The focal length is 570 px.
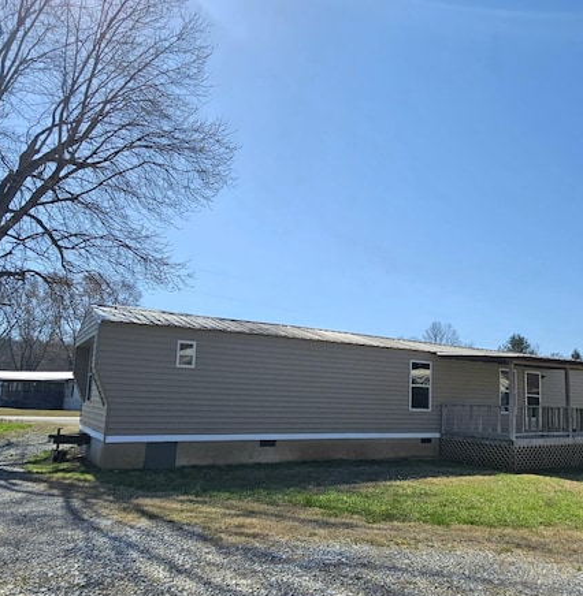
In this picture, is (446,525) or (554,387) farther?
(554,387)

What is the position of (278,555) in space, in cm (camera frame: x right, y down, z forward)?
(-12, 254, 560)

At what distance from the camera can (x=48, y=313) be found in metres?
19.7

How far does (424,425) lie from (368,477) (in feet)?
14.9

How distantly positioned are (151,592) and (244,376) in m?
8.45

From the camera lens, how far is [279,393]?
43.9ft

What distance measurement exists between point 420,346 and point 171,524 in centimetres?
1100

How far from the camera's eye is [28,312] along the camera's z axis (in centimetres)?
2011

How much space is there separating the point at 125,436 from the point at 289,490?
381 cm

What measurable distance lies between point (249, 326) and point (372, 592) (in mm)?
9731

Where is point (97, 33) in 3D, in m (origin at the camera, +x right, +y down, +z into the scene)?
(-5.46, -7.53, 17.24)

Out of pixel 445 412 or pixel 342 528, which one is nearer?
pixel 342 528

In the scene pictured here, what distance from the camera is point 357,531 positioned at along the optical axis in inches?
267

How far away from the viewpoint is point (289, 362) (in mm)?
13535

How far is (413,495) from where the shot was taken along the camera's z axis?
9.37 meters

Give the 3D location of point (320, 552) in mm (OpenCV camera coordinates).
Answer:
(305, 2585, 5715)

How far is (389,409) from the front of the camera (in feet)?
48.7

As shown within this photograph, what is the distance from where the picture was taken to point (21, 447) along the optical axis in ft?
50.4

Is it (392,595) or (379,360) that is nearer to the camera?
(392,595)

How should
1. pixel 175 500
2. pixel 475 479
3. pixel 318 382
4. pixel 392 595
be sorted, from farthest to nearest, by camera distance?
pixel 318 382 → pixel 475 479 → pixel 175 500 → pixel 392 595

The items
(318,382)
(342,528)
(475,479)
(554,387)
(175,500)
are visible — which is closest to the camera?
(342,528)

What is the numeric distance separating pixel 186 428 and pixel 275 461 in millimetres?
2289

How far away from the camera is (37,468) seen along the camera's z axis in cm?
1195
